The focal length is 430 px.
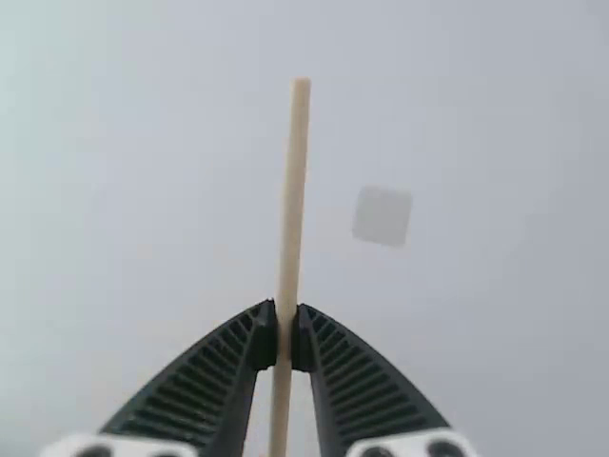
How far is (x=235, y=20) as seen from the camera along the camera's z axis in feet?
1.399

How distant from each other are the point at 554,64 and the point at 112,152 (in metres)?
0.440

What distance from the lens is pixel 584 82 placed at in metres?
0.391

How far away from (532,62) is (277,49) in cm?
23.9

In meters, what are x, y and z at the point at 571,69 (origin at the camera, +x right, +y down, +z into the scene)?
(0.234, -0.145, 0.391)

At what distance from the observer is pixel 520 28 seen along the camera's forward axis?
1.296 feet

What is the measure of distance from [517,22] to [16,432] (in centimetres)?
69.0

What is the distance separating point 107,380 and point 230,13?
409mm

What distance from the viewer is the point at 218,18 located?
0.429m

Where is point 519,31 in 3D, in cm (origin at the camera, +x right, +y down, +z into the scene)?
(18.8, -18.1, 39.5)

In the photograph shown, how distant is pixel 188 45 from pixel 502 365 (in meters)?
0.442

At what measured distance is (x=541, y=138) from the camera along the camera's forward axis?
39.8 centimetres

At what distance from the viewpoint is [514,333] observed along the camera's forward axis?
0.413 m

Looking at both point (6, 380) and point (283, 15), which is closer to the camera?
point (283, 15)

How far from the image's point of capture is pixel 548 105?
39.6 cm

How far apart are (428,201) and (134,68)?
0.327 meters

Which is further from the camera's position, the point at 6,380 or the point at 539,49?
the point at 6,380

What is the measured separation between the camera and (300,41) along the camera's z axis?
0.420 metres

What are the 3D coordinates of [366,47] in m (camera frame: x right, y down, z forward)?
(0.051, -0.175, 0.413)

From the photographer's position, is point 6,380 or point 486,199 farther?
point 6,380

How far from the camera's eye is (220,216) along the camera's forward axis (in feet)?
1.450
